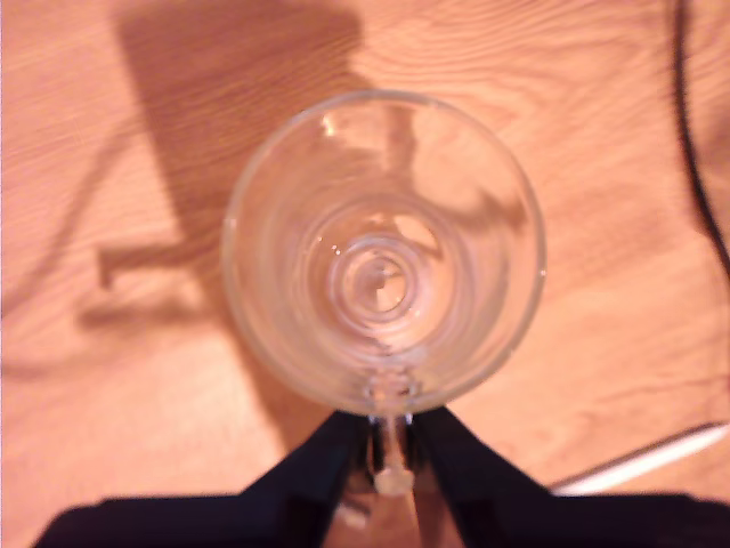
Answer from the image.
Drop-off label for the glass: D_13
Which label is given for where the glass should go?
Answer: D_13
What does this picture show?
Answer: It shows an empty clear glass cup, viewed from above, with its handle between the dark jaws of a gripper over a wood-grain surface.
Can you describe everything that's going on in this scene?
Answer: A clear glass cup with a handle is seen from above, with the two dark jaws of a gripper closed around its handle. It is over a light wood-grain surface marked by shadows. A dark cable runs along the right side, and part of a slim white object shows at the lower right.
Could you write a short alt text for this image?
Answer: Top-down view of a gripper holding a clear glass cup by its handle.
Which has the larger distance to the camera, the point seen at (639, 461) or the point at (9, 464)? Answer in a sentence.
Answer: The point seen at (639, 461) is deeper.
